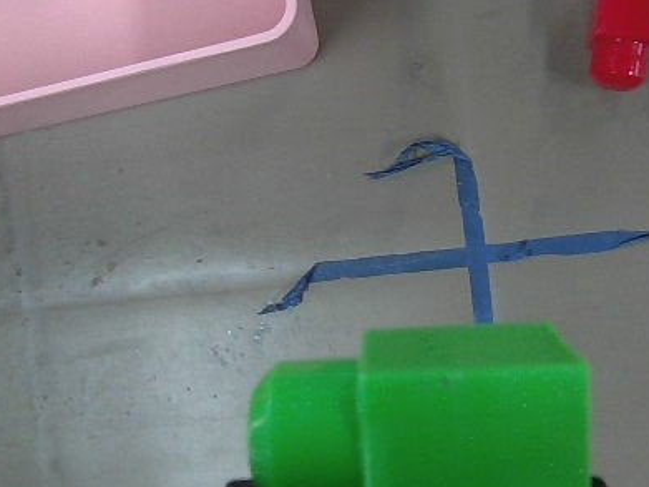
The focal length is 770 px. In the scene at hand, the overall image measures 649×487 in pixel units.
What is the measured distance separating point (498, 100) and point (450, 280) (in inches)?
3.73

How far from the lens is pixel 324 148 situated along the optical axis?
1.327 ft

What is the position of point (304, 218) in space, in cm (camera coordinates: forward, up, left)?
(40.8, 1.3, 1.0)

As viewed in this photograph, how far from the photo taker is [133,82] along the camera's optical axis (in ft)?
1.098

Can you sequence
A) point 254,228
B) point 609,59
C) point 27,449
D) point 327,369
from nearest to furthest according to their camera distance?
point 327,369 < point 609,59 < point 254,228 < point 27,449

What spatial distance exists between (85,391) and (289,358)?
118 millimetres

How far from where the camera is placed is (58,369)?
437mm

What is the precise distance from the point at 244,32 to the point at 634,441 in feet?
0.951

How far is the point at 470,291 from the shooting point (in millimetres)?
395

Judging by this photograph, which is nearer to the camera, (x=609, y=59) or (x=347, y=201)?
(x=609, y=59)

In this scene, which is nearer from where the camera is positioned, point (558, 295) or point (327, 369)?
point (327, 369)

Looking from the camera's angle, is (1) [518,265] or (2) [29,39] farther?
(2) [29,39]

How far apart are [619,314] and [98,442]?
0.288m

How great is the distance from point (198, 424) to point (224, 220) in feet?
0.369

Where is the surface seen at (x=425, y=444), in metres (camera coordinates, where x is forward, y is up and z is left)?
(0.127, -0.033, -0.017)

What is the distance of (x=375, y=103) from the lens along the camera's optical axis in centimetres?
39.9

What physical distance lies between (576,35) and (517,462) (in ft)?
1.000

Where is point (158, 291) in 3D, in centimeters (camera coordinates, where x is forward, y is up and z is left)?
(42.5, -2.6, 9.0)

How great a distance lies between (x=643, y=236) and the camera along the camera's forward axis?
1.242 feet

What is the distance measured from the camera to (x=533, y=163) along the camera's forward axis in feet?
1.267

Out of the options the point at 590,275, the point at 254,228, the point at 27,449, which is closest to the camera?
the point at 590,275

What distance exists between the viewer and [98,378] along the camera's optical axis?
0.433 metres

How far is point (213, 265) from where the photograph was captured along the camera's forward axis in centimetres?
41.9
